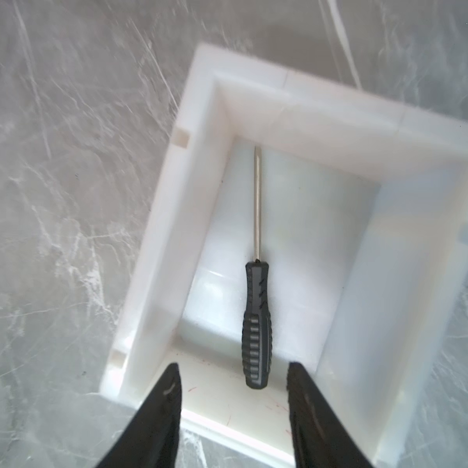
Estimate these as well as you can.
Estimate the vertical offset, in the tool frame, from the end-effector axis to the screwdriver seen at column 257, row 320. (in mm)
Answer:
down: 36 millimeters
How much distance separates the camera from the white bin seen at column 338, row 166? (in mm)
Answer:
170 millimeters
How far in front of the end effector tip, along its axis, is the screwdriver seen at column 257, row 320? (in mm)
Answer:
65 millimeters
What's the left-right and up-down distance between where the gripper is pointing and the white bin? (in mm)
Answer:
right: 64 millimeters and up: 47 millimeters
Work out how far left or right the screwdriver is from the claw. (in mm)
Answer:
right: 12 millimeters
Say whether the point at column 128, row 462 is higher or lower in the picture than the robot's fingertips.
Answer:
lower
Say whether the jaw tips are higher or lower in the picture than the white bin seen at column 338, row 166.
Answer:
lower
